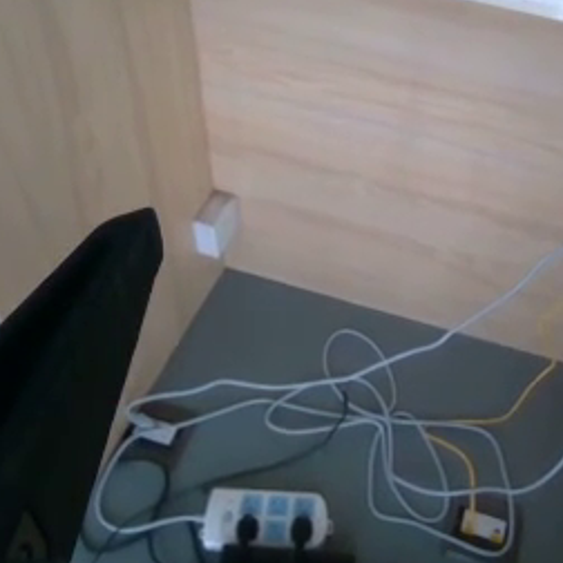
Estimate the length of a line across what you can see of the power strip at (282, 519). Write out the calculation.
Physical span: about 17.5 cm
Endpoints: (204, 519), (329, 519)
Span in pixels = 329 - 204 = 125 px
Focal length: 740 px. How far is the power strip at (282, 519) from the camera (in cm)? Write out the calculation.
Depth = focal length * physical span / span in pixels = 740 * 17.5 / 125 = 103.6 cm
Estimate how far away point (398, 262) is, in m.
1.20
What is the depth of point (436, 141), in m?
1.00
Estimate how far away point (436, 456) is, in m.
1.14
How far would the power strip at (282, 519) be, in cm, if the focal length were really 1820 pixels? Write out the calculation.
Depth = focal length * physical span / span in pixels = 1820 * 17.5 / 125 = 254.8 cm
